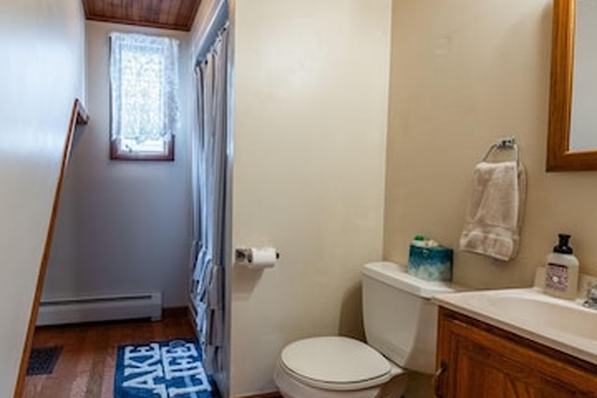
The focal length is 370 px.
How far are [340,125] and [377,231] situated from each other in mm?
581

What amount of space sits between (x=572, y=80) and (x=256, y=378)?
1680mm

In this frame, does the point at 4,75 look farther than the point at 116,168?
No

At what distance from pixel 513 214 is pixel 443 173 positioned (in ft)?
1.17

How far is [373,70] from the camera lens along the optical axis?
6.57ft

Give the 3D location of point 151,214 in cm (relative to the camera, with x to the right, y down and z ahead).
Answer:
(-121, 13, 279)

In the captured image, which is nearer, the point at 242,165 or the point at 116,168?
the point at 242,165

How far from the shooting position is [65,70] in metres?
1.67

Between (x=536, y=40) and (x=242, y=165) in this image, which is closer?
(x=536, y=40)

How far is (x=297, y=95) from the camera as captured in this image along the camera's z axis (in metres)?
1.82

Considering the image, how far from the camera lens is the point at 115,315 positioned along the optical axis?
2.63m

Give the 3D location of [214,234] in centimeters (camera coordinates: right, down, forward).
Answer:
(-48, 20, 194)

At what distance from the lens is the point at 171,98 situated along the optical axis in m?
2.78

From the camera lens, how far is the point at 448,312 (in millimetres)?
1213

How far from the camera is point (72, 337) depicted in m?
2.34

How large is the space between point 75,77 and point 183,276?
1716 millimetres

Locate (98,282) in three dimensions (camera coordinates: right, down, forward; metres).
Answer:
(-1.59, 0.67, 2.62)

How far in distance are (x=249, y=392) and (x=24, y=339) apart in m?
1.09

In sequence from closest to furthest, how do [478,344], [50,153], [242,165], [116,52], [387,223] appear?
[478,344], [50,153], [242,165], [387,223], [116,52]

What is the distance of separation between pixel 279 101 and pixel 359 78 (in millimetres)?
451

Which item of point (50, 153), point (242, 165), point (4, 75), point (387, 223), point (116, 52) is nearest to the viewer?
point (4, 75)

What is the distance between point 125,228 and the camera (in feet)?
8.86

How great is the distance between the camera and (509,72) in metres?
1.51
